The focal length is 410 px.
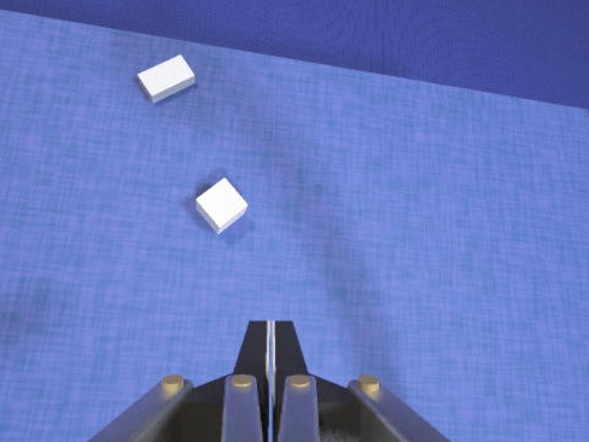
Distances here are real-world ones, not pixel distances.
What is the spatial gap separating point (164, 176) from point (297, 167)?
0.505ft

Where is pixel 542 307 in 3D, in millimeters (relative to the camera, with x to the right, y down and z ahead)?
(300, 104, 520)

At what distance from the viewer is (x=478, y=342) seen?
49.1cm

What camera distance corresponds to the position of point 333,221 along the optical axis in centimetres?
48.6

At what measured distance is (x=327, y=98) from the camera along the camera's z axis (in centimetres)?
52.3

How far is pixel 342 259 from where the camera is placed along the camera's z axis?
47.8cm

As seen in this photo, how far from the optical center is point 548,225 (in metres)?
0.550

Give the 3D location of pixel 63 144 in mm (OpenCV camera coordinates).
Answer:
(-253, -84, 437)

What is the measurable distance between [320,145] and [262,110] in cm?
8.3

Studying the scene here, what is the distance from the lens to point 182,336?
421 mm

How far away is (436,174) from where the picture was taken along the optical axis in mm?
531

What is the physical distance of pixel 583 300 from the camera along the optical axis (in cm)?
53.5

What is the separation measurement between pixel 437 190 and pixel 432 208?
2.6 cm

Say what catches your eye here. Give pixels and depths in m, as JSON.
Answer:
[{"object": "block", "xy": [221, 205], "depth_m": 0.422}]
